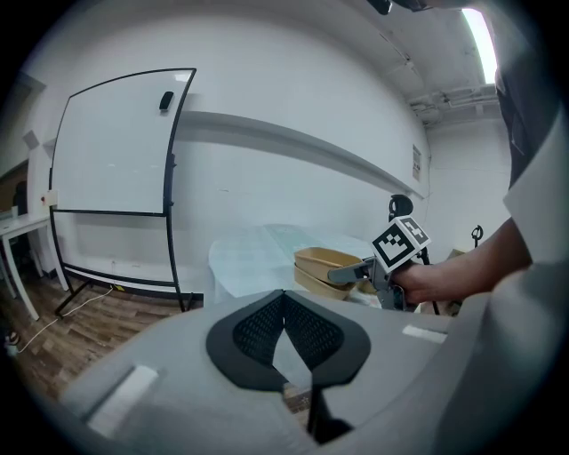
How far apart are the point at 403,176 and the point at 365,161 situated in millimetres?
913

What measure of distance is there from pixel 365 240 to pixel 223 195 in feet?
5.752

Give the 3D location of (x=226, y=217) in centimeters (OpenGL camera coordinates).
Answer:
(-44.6, 6.0, -98.5)

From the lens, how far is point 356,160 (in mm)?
1240

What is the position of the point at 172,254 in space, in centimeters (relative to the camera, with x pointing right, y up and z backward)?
(-64.8, -17.1, -63.5)

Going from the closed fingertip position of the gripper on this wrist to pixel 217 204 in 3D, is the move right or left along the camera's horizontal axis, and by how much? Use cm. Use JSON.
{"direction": "left", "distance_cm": 51.0}

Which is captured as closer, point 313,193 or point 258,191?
point 258,191

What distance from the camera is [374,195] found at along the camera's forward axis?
1531mm

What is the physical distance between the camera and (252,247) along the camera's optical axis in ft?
1.918

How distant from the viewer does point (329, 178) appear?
123.3cm

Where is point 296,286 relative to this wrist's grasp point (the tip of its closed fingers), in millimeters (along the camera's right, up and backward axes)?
(25, -115, -236)

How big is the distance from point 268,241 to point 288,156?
29.65 inches

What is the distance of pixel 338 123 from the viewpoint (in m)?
0.983

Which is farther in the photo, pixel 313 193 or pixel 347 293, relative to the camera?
pixel 313 193

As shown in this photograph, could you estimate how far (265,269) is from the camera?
1.369ft

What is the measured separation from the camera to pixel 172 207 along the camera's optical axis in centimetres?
82.1

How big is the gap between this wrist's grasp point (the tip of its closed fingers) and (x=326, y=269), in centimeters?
20.6

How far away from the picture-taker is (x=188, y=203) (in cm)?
86.0

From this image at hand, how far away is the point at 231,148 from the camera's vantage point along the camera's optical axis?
2.908 feet

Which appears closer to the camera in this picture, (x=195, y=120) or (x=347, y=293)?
(x=347, y=293)

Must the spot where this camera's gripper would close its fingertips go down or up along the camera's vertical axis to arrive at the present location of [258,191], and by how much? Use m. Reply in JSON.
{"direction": "up", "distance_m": 0.318}

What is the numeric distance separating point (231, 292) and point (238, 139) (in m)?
1.027

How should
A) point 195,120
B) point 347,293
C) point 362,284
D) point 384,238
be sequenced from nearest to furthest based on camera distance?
point 384,238
point 347,293
point 362,284
point 195,120

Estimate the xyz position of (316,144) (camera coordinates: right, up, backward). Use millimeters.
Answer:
(278, 709, -1059)

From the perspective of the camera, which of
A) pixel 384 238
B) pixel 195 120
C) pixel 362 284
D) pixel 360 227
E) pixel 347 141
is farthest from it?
pixel 360 227

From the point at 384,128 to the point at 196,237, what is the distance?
2.327 metres

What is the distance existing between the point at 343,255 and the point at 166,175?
34.81 inches
